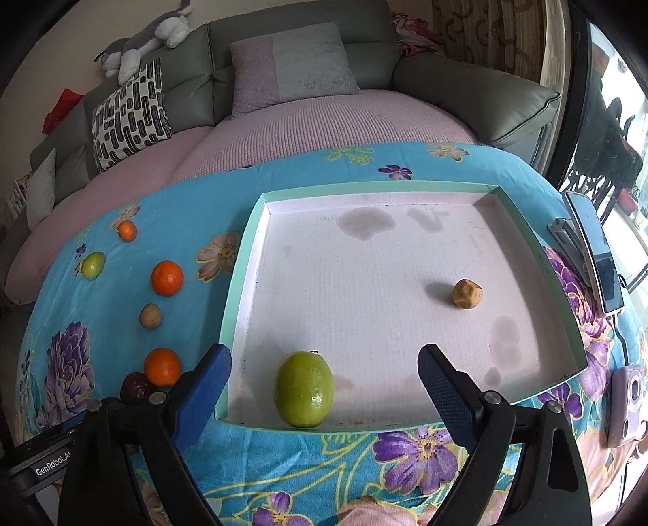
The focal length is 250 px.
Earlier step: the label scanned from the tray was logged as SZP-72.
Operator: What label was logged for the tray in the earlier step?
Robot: The label logged for the tray was SZP-72.
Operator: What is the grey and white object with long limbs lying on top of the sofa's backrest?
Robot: It is a stuffed toy animal.
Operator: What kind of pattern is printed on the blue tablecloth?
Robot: A floral pattern
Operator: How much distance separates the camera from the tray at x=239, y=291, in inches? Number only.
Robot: 7.9
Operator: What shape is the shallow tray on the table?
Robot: The tray is roughly rectangular.
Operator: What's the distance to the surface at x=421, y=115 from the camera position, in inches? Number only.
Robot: 17.9
